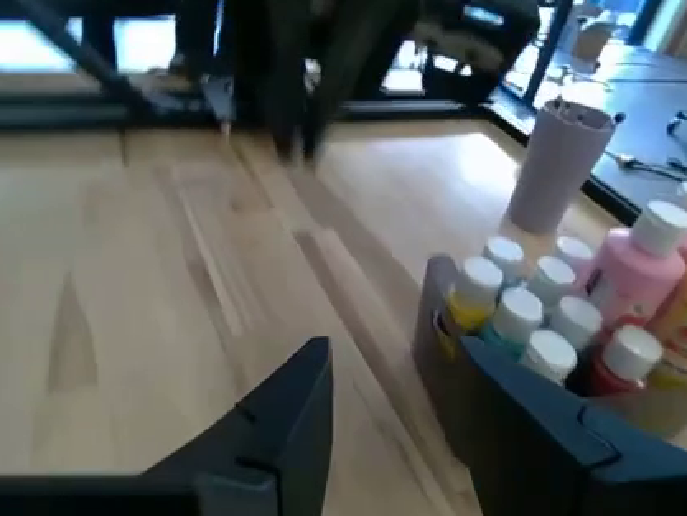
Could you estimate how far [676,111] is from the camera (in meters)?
3.711

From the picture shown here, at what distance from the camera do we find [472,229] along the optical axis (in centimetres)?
58.5

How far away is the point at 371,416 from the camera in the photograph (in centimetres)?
36.9

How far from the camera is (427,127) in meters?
0.782

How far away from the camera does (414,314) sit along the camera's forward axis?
1.512ft

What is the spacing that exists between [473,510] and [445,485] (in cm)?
2.2

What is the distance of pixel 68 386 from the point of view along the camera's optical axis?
34.3 centimetres

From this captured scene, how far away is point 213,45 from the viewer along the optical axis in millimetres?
744

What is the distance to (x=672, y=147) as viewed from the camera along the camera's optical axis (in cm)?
315.5

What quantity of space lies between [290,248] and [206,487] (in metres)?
0.466

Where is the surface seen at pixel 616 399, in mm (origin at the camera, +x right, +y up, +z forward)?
(165, -86, 318)

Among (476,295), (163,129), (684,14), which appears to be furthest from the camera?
(684,14)

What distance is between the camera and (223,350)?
39.0cm

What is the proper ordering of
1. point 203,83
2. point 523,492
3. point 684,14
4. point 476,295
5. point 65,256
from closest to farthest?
point 523,492 → point 476,295 → point 65,256 → point 203,83 → point 684,14

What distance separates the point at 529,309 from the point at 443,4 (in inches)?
7.28

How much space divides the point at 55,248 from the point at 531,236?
1.547 ft

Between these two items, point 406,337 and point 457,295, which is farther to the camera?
point 406,337

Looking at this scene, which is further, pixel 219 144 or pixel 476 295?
pixel 219 144

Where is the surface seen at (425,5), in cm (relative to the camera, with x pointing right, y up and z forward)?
(3.5, 10.8, 22.8)

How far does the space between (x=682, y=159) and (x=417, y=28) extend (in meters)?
3.429

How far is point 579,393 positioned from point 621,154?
304.0 centimetres

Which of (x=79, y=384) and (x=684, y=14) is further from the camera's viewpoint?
(x=684, y=14)

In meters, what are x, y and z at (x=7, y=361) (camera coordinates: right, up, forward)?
(-0.220, -0.068, 0.349)
